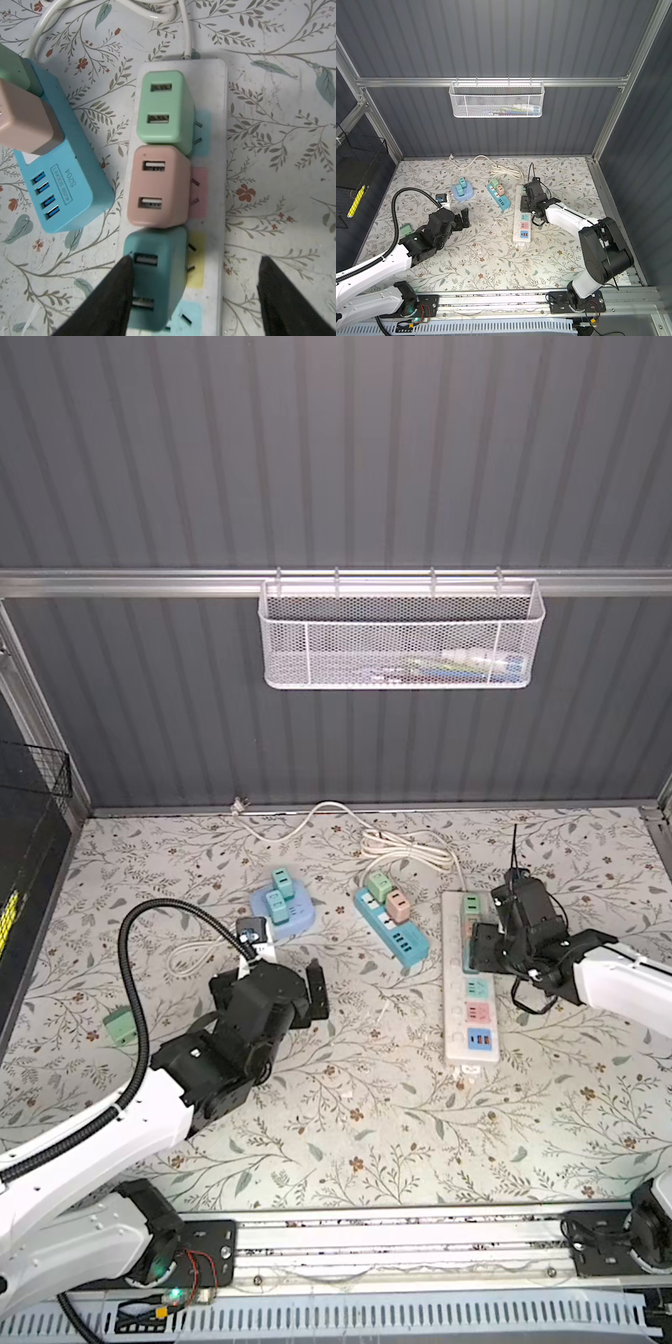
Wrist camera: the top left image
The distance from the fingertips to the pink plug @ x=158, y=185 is 4.0 cm.
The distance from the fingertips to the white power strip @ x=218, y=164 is 7.0 cm.
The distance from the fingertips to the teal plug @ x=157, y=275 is 1.9 cm.
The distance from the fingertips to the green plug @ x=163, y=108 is 7.7 cm.
